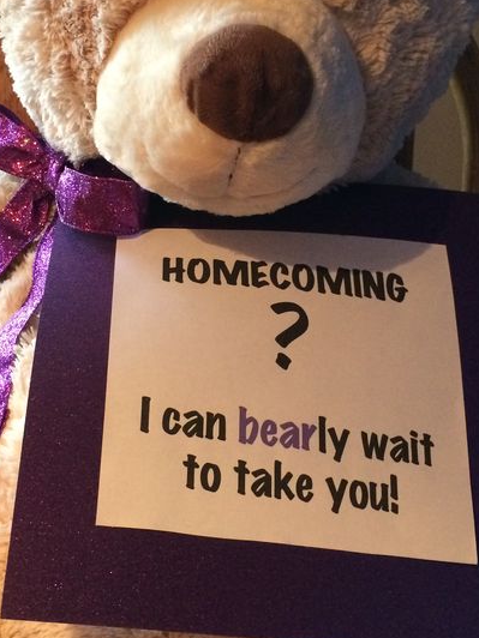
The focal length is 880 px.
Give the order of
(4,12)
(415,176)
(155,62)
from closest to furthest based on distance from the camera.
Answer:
(155,62)
(4,12)
(415,176)

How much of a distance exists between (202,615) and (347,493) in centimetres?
10

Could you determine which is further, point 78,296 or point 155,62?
point 78,296

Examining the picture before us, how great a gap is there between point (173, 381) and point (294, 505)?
3.7 inches

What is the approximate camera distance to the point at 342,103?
437 millimetres

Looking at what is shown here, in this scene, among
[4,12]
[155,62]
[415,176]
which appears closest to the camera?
[155,62]

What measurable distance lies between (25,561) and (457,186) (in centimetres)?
117

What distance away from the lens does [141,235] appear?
525mm

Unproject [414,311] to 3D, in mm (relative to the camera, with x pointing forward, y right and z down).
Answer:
(520, 103, -5)

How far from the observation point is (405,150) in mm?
825

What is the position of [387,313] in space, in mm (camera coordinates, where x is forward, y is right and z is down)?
(518, 86, -4)

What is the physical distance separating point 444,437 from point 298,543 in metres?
0.10

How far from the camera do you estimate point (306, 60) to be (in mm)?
415

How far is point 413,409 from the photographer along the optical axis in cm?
51

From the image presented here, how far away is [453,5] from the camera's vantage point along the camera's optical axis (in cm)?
49

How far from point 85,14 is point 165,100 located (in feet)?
0.28

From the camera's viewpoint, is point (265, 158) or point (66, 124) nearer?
point (265, 158)

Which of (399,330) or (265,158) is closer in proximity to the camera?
(265,158)

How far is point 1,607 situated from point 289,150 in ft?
0.90

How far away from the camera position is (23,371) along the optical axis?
0.53 m

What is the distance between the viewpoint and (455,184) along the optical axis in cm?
146

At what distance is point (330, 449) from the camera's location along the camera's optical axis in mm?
493

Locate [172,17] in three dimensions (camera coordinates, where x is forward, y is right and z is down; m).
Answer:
(0.43, -0.03, -0.15)
